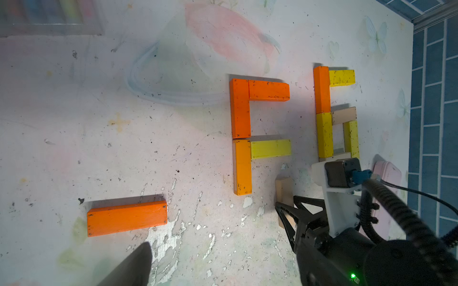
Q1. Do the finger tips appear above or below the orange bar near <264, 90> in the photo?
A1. below

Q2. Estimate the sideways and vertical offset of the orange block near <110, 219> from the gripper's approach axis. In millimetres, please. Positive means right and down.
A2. (-140, 69)

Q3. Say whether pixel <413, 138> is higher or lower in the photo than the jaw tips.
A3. higher

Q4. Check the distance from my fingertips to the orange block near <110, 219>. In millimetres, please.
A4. 175

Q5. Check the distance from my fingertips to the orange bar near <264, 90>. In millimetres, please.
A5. 247

